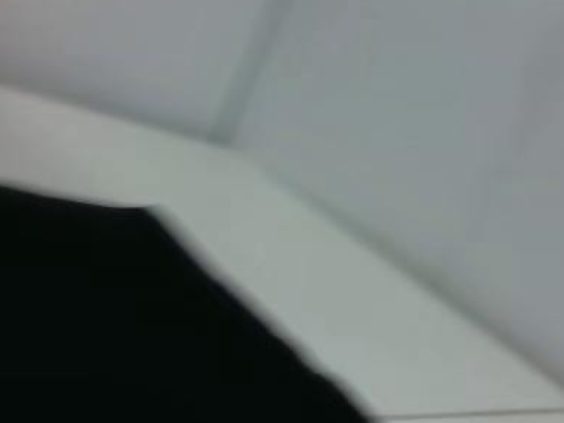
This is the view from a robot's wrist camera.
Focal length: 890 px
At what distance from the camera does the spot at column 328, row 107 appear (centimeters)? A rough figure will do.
Roughly 115cm
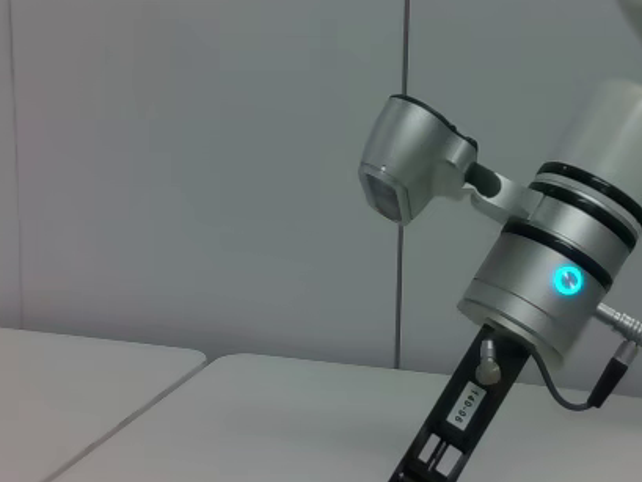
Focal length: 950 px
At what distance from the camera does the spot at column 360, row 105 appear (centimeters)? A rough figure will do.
Roughly 81cm
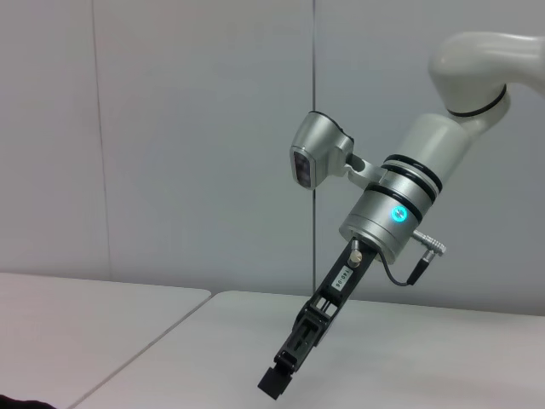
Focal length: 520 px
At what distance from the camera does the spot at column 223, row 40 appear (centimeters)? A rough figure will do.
Roughly 81cm
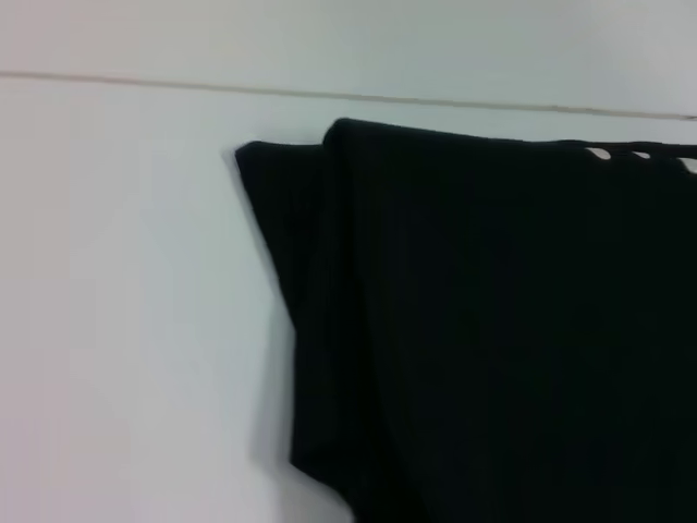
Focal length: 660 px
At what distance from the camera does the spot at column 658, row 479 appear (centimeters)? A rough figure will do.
Roughly 25cm
